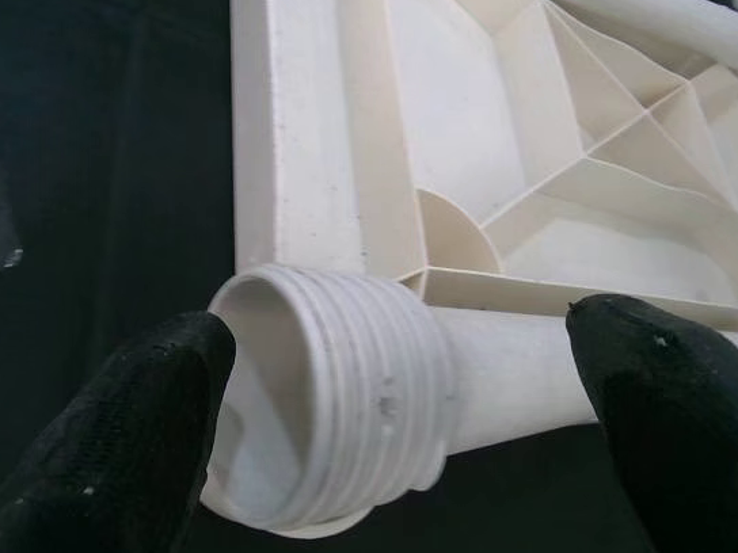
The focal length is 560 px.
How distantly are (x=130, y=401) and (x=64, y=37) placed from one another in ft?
0.573

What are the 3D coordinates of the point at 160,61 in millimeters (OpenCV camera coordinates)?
(-78, -81, 206)

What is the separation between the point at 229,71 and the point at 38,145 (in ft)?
0.251

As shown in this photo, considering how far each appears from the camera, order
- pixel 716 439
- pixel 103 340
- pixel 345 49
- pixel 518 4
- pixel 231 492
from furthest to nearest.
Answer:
pixel 518 4
pixel 345 49
pixel 103 340
pixel 231 492
pixel 716 439

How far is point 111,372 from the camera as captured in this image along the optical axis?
0.074 metres

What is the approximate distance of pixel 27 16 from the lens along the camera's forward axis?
186 mm

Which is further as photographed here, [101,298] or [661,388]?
[101,298]

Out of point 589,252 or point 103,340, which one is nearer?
point 103,340

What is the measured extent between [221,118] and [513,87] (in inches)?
6.26

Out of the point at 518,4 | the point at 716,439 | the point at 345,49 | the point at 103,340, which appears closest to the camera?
the point at 716,439

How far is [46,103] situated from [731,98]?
44.4cm

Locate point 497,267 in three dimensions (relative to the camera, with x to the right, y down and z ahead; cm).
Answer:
(4.4, -0.3, 18.8)

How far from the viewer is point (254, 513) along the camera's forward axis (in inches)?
4.35

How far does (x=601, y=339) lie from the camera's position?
86mm

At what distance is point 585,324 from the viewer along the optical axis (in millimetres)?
92

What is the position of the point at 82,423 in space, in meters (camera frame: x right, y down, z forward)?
(-0.034, 0.017, 0.065)

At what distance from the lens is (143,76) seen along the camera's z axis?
0.659 ft

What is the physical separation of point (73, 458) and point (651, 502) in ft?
0.235

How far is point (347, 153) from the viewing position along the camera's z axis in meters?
0.205

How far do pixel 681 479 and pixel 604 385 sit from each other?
0.72 inches

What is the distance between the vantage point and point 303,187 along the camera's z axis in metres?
0.191

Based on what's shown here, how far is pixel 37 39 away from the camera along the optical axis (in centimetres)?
18.5

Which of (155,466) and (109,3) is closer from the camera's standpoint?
(155,466)
